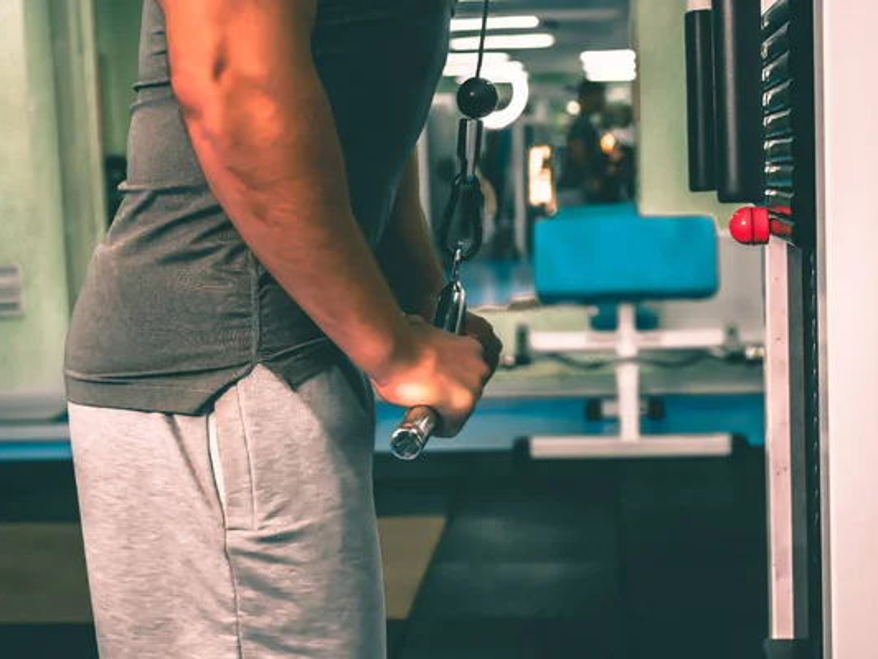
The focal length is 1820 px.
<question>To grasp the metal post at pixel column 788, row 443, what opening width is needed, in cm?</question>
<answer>4.4</answer>
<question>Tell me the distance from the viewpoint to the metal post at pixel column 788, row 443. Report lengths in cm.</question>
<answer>220.0</answer>
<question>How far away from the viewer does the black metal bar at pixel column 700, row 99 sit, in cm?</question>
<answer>198.5</answer>
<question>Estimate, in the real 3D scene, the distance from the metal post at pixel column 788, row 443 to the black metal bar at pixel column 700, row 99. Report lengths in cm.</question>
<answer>46.3</answer>
